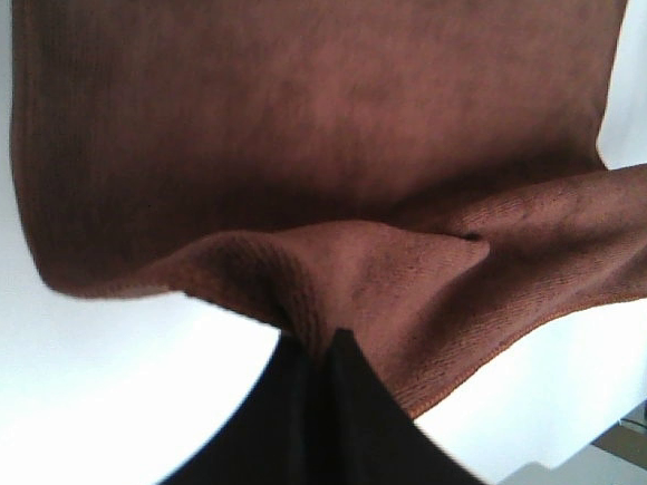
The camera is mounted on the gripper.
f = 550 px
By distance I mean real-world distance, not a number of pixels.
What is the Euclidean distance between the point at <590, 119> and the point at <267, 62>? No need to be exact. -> Around 23 cm, point to point.
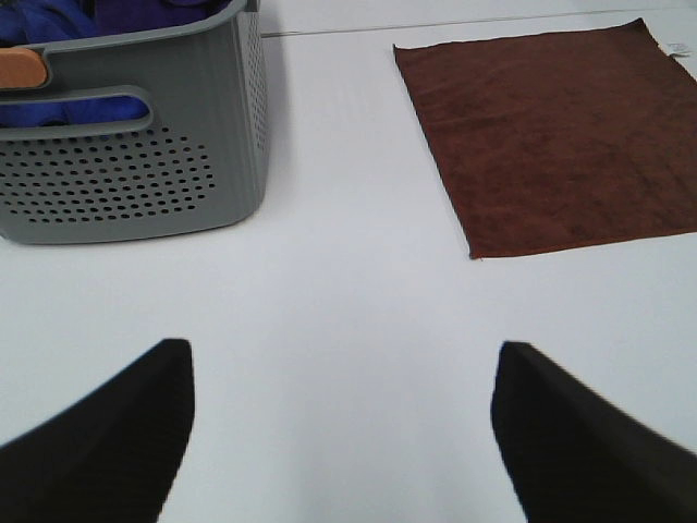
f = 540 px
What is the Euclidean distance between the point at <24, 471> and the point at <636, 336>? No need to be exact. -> Around 43 cm, point to point.
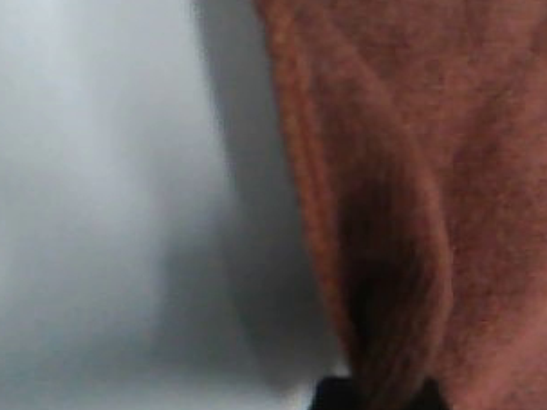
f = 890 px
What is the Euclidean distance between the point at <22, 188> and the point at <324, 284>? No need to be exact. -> Around 4 cm, point to point.
